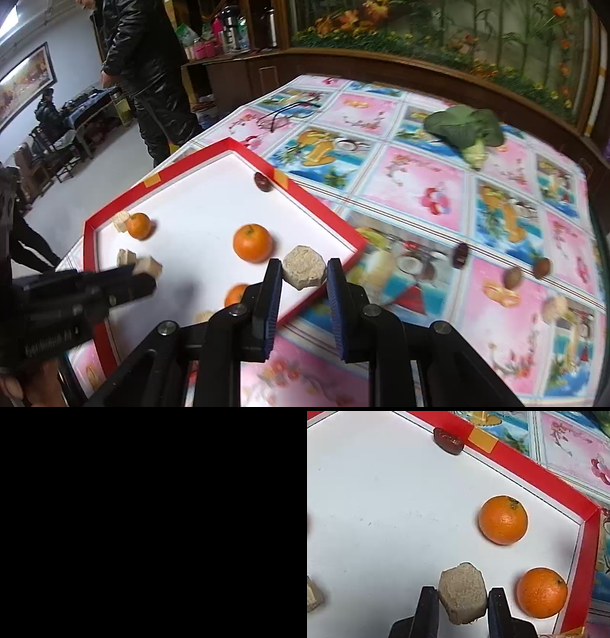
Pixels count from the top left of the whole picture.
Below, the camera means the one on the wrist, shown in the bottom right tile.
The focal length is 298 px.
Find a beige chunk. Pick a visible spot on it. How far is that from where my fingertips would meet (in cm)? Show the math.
Where the fingertips would meet: pixel (462, 596), depth ≈ 13.1 cm
Beige chunk: pixel (463, 593), depth ≈ 11.5 cm
Forward = object depth - fingertip depth = 11.5 - 13.1 = -1.6 cm
Right of the fingertips ≈ 0.0 cm
Down from the fingertips ≈ -0.6 cm
Distance = √(forward² + right² + down²) = √((-1.6)² + 0.0² + (-0.6)²) = 1.7 cm
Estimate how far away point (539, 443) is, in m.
0.334
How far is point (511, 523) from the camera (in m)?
0.197
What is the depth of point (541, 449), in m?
0.326
